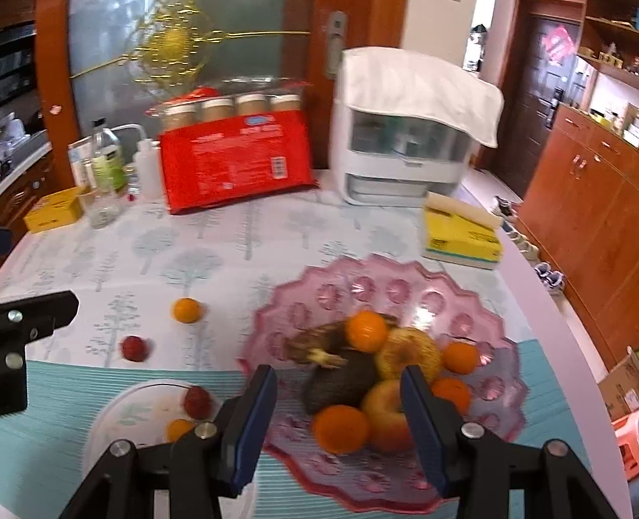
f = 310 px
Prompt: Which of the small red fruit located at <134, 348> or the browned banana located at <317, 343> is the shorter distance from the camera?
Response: The browned banana, by the look of it.

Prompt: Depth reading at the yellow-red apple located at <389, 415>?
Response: Estimated at 22.1 cm.

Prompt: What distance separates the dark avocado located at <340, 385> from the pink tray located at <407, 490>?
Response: 10.8 cm or so.

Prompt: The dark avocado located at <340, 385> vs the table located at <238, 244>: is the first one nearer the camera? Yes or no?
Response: Yes.

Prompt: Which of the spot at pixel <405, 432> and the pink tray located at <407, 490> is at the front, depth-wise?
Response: Going with the pink tray located at <407, 490>.

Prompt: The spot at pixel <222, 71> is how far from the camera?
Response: 56.0 cm or so.

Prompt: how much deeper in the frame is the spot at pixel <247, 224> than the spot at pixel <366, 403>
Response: by 27.8 cm

